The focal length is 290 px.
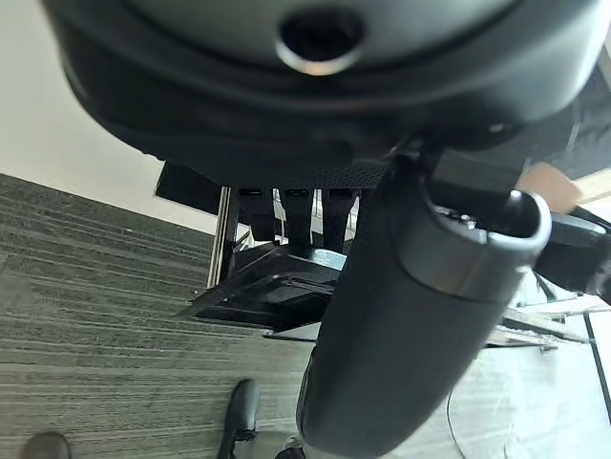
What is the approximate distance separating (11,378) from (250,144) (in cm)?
67.6

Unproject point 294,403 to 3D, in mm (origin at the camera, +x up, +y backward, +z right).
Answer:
(-406, -722, -63)

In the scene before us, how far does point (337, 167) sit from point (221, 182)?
3.2 cm

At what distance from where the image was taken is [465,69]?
4.4 centimetres

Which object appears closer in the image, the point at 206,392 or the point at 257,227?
the point at 257,227

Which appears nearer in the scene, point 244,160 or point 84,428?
point 244,160

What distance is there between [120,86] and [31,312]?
2.168ft

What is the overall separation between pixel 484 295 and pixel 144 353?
67.3cm

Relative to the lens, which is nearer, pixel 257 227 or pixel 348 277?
pixel 348 277

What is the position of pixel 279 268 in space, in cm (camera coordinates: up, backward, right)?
(-1.5, -16.0, -2.2)

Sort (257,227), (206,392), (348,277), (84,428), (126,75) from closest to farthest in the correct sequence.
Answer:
(126,75), (348,277), (257,227), (84,428), (206,392)

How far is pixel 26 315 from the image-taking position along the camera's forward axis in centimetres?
48.9

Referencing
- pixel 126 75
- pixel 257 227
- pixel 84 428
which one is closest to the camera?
pixel 126 75

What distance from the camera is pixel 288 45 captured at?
1.71 inches

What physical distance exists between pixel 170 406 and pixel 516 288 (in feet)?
2.269

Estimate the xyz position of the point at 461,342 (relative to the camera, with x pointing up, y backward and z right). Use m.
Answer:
(-0.022, -0.063, 0.031)

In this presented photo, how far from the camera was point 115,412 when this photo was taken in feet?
1.718

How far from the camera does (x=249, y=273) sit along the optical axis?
0.166m

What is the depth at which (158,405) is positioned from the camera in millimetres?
561

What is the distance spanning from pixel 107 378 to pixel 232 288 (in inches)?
20.91

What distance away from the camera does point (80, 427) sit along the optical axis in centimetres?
49.4

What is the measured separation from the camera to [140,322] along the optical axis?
580 mm

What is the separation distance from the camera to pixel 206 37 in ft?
0.138
